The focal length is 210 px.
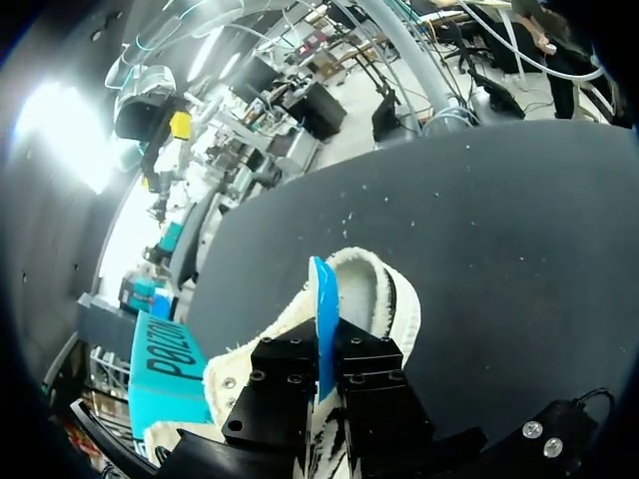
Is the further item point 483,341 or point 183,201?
point 183,201

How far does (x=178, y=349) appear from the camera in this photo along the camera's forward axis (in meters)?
0.306

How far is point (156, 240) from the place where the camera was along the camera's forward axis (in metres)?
3.480

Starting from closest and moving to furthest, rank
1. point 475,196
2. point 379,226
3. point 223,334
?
point 475,196
point 379,226
point 223,334

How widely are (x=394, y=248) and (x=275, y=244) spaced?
193mm

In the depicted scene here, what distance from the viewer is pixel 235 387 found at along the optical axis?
0.105 metres

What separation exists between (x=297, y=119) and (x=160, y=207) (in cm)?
152.7

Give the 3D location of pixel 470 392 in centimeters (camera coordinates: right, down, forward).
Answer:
(9.2, 9.3, 8.5)

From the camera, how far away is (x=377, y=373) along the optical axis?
0.228 feet

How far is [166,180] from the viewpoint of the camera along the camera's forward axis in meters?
1.014

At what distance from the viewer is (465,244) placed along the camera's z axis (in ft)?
0.431

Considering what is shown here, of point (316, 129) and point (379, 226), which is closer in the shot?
point (379, 226)

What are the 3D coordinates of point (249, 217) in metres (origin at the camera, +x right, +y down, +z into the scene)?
(-0.172, -0.064, 0.450)

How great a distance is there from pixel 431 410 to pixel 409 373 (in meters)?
0.034

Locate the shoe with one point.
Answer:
(371, 300)

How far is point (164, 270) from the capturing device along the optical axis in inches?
158.59

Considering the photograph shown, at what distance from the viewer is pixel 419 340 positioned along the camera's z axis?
0.416 ft

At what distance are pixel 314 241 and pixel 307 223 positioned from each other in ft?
0.127
